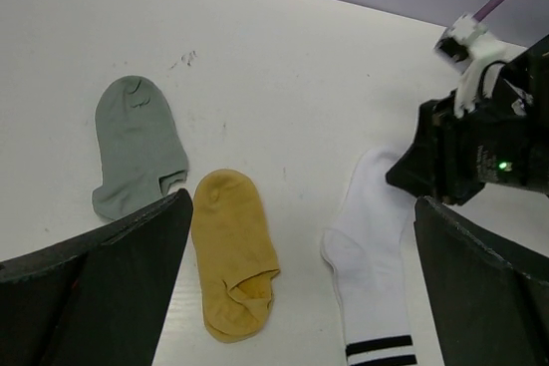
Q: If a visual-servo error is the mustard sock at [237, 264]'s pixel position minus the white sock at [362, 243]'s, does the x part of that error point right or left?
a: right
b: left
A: b
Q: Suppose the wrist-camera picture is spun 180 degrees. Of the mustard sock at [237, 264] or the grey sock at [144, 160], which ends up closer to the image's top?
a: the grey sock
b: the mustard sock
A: b
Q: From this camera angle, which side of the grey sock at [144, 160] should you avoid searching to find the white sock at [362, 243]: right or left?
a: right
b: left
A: b
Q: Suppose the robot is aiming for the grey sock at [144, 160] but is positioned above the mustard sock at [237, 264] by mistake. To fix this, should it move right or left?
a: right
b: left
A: b
